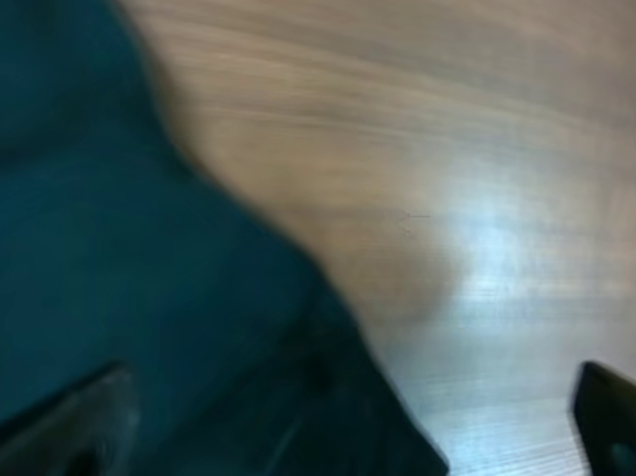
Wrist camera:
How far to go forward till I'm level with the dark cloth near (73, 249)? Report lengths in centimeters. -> 11.9
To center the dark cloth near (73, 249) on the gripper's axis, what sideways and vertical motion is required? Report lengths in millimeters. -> left by 135; down by 37
